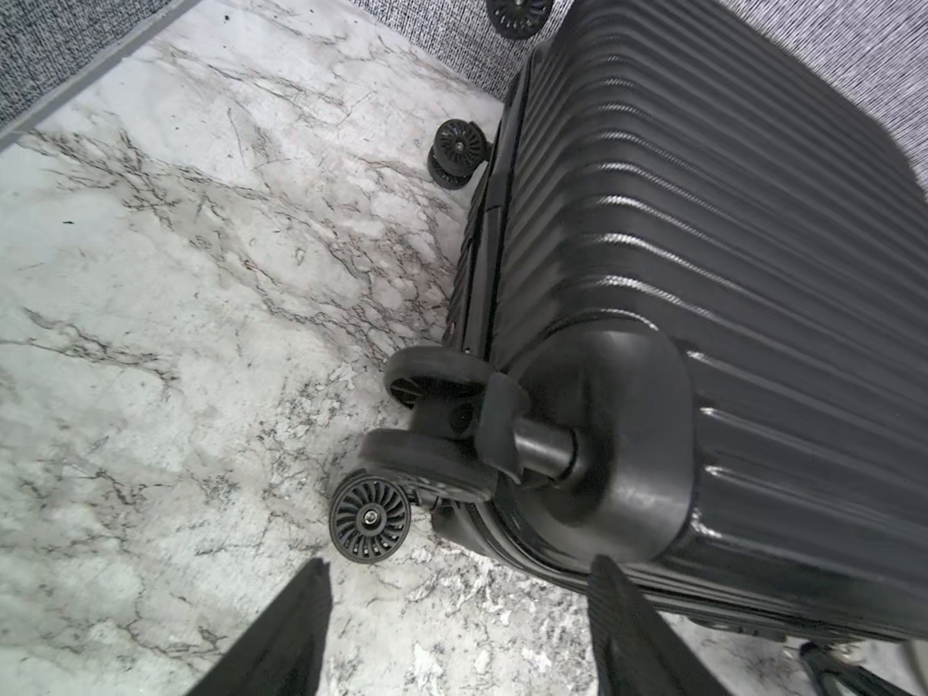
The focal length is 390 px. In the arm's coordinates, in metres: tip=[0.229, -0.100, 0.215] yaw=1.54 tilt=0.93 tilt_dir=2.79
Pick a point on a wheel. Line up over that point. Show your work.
Wheel: at (368, 513)
Where the gripper would land: (340, 547)
Error right in the picture ≈ 0.015 m
Error up in the picture ≈ 0.018 m
Picture right, in the arm's axes = (cos(yaw), sin(yaw)) = (cos(1.54), sin(1.54)) = (0.031, 1.000)
Picture up, in the arm's axes = (-sin(yaw), cos(yaw)) = (-1.000, 0.031)
Move = error right × picture right + error up × picture up = 0.015 × (0.031, 1.000) + 0.018 × (-1.000, 0.031) = (-0.018, 0.016) m
New position = tip + move = (0.229, -0.100) + (-0.018, 0.016) = (0.211, -0.084) m
Distance to move = √((-0.018)² + 0.016²) = 0.024 m
Lined up before the move (within 0.02 m)? 0.024 ≥ 0.02, so no
